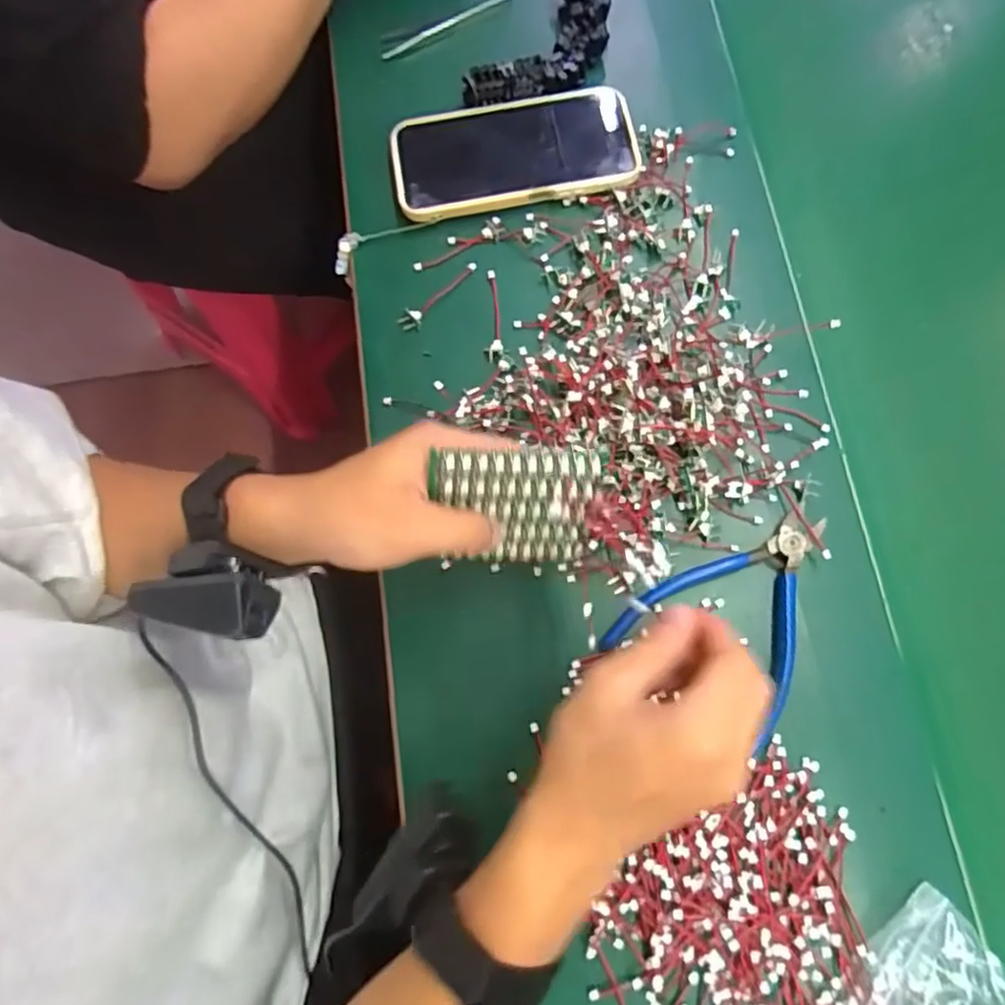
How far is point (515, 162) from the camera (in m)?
0.458
